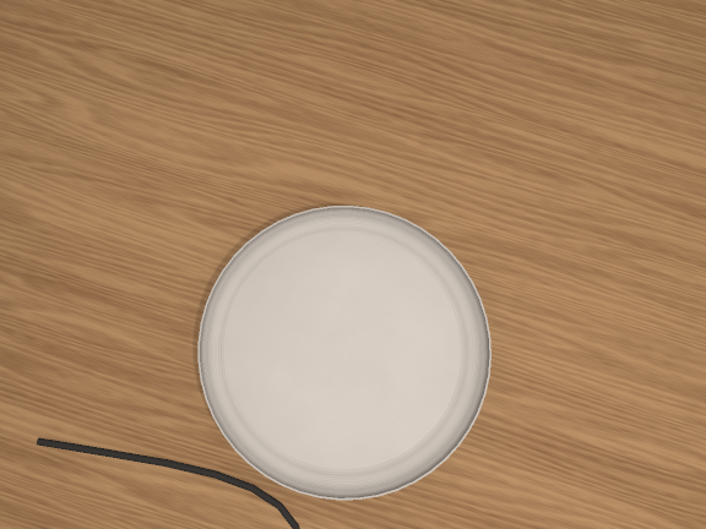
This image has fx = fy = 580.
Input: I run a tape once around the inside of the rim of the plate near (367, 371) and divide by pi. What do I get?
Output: 0.19 meters.
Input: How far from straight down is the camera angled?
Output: 10°.
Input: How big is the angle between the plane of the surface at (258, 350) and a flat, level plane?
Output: 0°.
